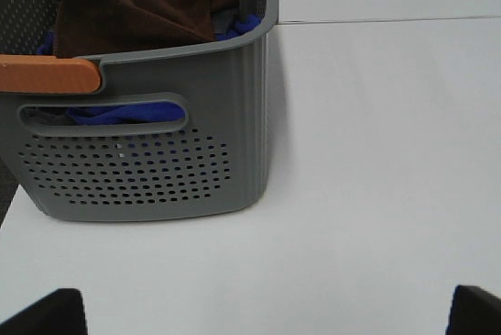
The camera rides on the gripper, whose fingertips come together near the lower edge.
| Hand cam up/down from the tool axis for the dark-brown towel seen at [136, 19] | up |
| Hand cam up/down from the tool axis for the orange handle seen at [35, 74] | up |
| fingertip-to-orange handle seen at [35, 74] lateral offset | 146 mm left |
| the dark-brown towel seen at [136, 19] lateral position vs fingertips | 115 mm left |
| approach-axis distance from the gripper tips to the dark-brown towel seen at [136, 19] | 352 mm |
| the grey perforated basket seen at [149, 170] left or right of hand | left |
| the orange handle seen at [35, 74] forward offset from the gripper tips along the approach axis | 202 mm |
| forward gripper travel left to the grey perforated basket seen at [149, 170] | 265 mm |
